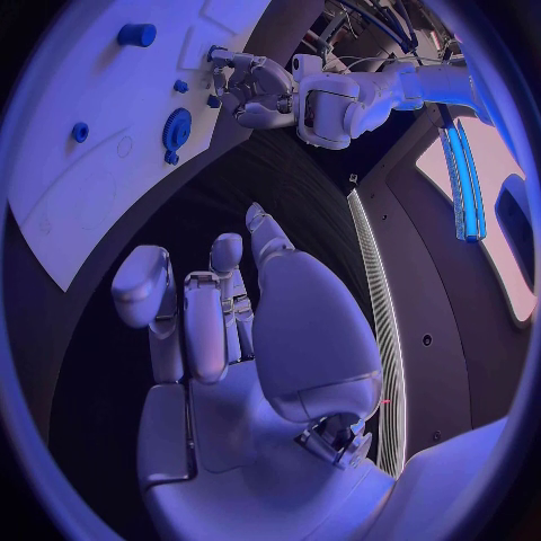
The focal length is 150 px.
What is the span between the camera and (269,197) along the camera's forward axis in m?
1.152

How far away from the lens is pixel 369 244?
5.819 ft

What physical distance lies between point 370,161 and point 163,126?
131.97 inches

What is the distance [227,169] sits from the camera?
102.6 centimetres

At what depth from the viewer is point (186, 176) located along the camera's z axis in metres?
0.327

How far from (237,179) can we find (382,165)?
275.4 centimetres

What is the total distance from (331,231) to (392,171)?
167.7 centimetres

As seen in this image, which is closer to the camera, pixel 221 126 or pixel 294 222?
pixel 221 126

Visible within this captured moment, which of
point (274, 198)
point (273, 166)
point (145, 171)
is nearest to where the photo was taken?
point (145, 171)

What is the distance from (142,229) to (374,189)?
2963mm

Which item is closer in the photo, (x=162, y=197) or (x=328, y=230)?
(x=162, y=197)

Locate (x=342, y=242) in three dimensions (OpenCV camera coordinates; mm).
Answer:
(835, -243, 1535)

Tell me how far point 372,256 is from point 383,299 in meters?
0.555

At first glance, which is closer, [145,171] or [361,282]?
[145,171]

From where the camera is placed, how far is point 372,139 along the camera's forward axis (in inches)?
78.42

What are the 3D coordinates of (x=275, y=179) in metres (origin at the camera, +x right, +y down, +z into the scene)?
(0.089, -0.685, 1.331)

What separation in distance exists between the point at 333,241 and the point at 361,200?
1.590m

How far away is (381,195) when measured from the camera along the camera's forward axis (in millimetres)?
1862

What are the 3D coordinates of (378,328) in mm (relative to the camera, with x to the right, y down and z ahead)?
(1063, 443, 1169)

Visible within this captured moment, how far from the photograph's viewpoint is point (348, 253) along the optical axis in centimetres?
152.9

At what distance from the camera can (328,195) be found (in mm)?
1984

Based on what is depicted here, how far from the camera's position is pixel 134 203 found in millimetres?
191

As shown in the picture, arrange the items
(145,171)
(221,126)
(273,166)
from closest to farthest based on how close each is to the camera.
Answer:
(145,171) < (221,126) < (273,166)
